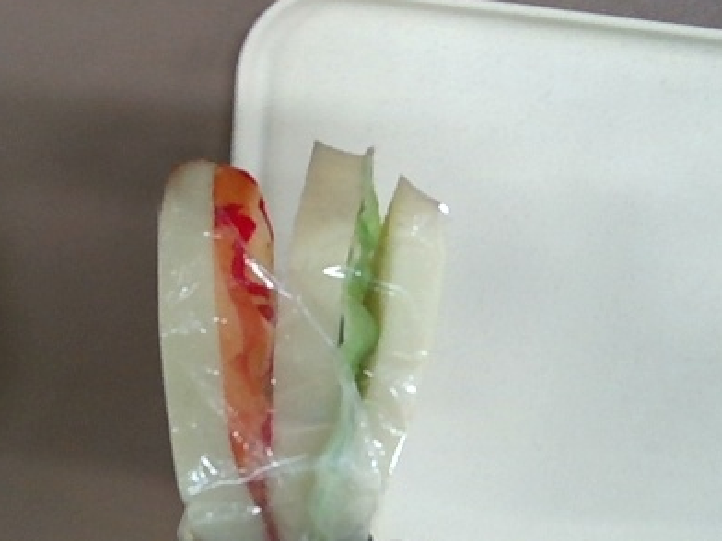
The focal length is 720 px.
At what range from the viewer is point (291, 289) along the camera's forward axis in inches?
5.41

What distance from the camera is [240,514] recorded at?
0.384ft

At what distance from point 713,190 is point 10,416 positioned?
30.4 centimetres

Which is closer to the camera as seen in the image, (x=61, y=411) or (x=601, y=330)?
(x=601, y=330)

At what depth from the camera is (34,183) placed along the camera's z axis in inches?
10.91

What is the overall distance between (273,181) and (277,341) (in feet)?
0.478

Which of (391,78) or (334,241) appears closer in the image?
(334,241)

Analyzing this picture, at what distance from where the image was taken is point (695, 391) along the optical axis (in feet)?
0.954

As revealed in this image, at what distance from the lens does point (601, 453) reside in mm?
302

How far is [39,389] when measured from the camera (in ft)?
1.007

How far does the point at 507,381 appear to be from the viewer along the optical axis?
0.292 m

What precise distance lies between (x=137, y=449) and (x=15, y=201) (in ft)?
0.390

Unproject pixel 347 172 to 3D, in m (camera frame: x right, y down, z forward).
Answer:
(-0.003, -0.021, 0.152)

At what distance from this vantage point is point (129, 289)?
0.952 ft

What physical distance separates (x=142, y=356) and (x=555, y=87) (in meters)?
0.195

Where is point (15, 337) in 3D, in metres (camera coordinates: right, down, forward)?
(-0.146, 0.029, 0.299)

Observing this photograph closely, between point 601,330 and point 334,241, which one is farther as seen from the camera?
point 601,330

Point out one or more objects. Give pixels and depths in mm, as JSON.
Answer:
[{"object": "sandwich", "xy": [291, 385], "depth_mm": 128}]
